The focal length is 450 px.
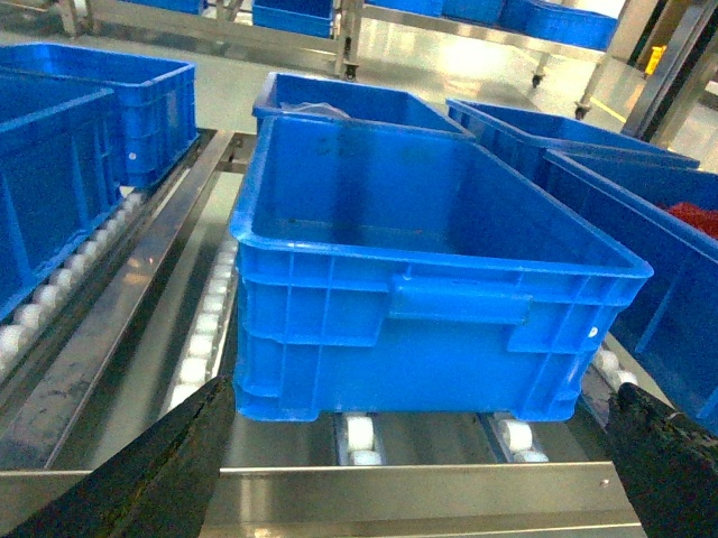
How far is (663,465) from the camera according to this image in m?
0.08

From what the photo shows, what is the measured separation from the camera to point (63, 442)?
1.044 feet

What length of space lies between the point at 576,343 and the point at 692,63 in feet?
3.18

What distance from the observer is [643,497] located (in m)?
0.08

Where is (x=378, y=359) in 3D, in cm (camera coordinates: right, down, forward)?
(1.0, 6.5, 36.0)

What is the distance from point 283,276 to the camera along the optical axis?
0.31 m

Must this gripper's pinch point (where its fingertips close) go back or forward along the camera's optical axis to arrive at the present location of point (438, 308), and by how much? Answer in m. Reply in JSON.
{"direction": "forward", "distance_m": 0.221}

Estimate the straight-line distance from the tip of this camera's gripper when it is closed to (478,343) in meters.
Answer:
0.28

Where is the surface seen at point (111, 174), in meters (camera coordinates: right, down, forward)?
(-0.380, -0.156, 0.672)

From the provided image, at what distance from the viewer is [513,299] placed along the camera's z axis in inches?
12.96

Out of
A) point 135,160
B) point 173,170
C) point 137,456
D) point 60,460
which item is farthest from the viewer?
point 173,170

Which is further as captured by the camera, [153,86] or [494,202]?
[153,86]

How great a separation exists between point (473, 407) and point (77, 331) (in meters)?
0.37

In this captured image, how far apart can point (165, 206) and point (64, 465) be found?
0.44 metres

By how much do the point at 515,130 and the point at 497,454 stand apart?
0.62m

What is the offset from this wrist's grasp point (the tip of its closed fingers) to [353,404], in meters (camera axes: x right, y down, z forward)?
(-0.019, 0.085, 0.285)

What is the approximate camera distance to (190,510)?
81 millimetres

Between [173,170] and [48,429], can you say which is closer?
[48,429]

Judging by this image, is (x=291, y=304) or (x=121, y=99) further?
(x=121, y=99)

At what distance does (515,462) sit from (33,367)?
0.45 metres

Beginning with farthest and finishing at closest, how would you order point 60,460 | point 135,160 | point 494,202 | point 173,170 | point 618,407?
point 173,170
point 135,160
point 494,202
point 60,460
point 618,407

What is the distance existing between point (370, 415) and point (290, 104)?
82.7 cm

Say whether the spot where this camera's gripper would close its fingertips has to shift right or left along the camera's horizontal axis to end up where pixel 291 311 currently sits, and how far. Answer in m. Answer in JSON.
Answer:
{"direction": "left", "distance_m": 0.063}

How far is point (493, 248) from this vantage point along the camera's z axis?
612 millimetres

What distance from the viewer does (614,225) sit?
61.9 centimetres

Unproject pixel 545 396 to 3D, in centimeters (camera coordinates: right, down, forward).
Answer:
(16.6, 10.9, 41.4)

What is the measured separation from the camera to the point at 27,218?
1.536ft
